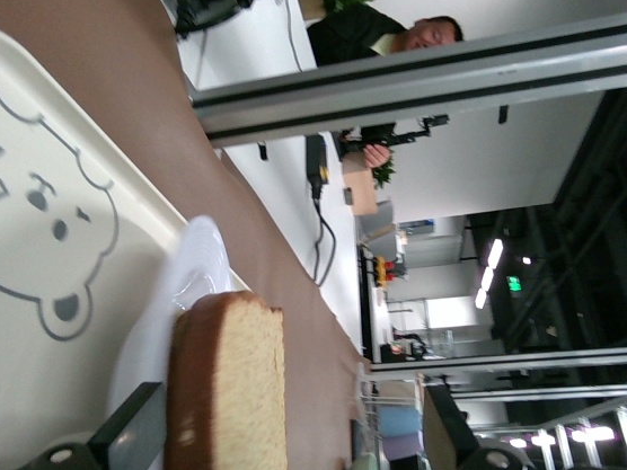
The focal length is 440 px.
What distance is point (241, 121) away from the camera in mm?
374

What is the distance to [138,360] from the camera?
0.208 metres

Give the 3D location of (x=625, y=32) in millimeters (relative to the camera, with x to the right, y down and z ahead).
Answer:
(223, -145, 307)

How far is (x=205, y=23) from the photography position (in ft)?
1.145

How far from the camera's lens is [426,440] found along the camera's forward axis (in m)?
0.145

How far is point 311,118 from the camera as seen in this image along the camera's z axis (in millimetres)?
369

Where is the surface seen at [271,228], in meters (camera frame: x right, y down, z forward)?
(-0.057, -0.009, 0.599)

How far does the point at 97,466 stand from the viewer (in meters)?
0.105

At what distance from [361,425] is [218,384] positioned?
0.986 m

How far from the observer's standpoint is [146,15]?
12.55 inches

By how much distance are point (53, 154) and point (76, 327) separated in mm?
90

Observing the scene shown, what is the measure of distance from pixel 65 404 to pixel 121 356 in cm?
4.4

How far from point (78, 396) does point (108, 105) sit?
17.0 cm

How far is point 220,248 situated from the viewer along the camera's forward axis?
33.3cm

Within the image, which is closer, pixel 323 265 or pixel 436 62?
pixel 436 62

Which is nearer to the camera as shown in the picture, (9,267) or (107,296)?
(9,267)

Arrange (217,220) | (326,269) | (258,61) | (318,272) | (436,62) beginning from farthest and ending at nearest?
(326,269) → (318,272) → (258,61) → (217,220) → (436,62)

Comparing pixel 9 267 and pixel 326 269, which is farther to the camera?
pixel 326 269

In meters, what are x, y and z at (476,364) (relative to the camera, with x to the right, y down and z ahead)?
(0.520, 0.413, 1.367)

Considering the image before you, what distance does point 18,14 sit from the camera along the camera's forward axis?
21.9 centimetres

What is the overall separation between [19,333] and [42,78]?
12.1 cm

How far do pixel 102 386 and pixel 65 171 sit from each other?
0.118 m

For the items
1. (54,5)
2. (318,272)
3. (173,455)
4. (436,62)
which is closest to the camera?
(173,455)
